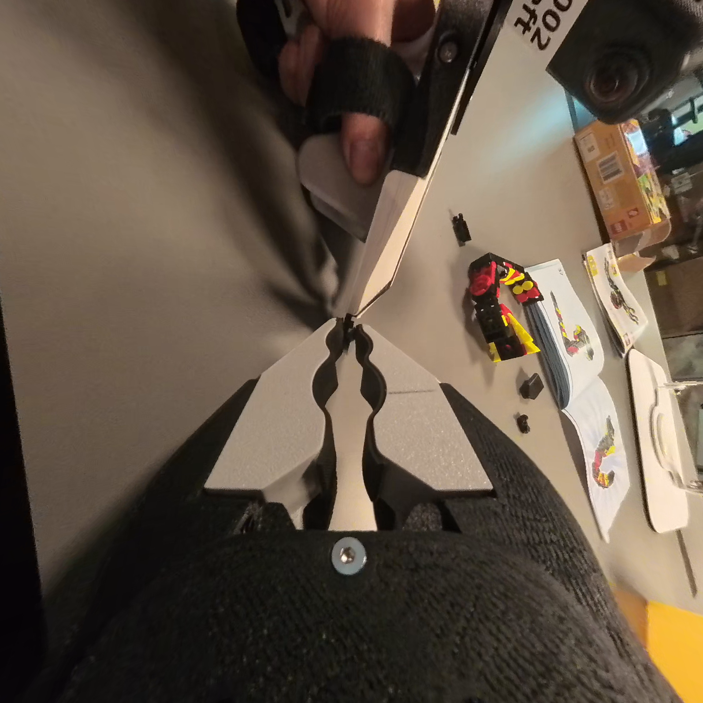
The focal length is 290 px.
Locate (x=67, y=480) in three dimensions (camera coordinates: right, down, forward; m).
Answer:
(-0.091, 0.041, 0.095)

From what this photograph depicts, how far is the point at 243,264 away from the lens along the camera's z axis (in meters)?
0.137

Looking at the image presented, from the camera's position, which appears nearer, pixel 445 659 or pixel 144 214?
pixel 445 659

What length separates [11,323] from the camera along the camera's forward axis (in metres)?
0.094

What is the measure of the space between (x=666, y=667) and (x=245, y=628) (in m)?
0.457

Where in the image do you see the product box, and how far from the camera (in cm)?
[624,178], 38.8 cm

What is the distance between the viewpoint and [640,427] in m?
0.367

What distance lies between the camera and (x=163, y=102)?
0.129 meters

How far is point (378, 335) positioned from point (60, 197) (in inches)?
4.93

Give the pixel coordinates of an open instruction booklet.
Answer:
(578, 380)

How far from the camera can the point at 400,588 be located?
46 millimetres

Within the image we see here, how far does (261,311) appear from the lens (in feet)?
0.453

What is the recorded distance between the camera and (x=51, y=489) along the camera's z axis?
93 millimetres

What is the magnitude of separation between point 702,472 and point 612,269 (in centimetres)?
411.0

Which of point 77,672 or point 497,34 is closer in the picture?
point 77,672

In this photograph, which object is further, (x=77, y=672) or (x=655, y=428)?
(x=655, y=428)

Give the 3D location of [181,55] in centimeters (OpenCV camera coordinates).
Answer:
(-7.8, -13.6, 13.6)

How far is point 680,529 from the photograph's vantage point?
401 millimetres

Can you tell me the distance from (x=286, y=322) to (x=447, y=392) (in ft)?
0.281
